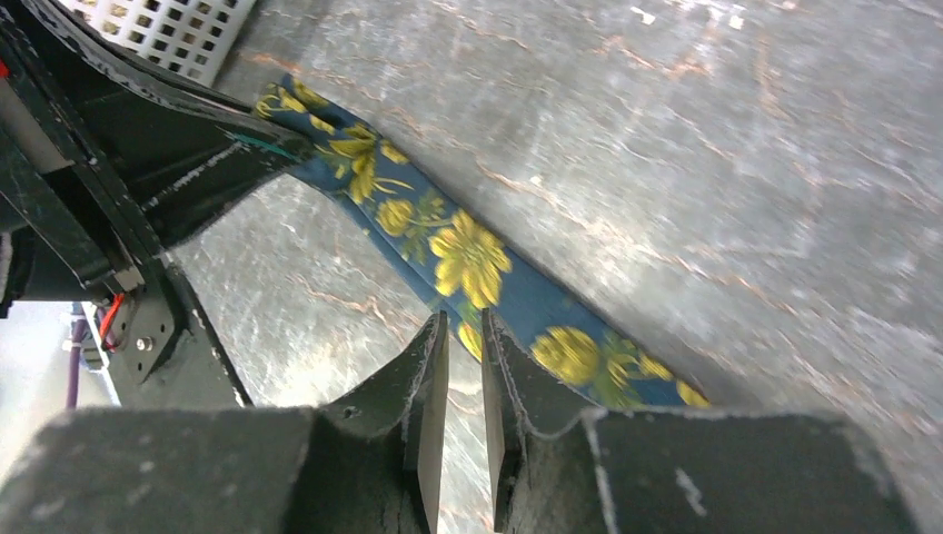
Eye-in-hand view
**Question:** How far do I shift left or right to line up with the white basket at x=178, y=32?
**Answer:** left 17.1 cm

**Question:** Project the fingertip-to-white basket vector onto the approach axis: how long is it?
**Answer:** 20.6 cm

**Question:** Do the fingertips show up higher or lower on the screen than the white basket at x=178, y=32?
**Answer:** lower

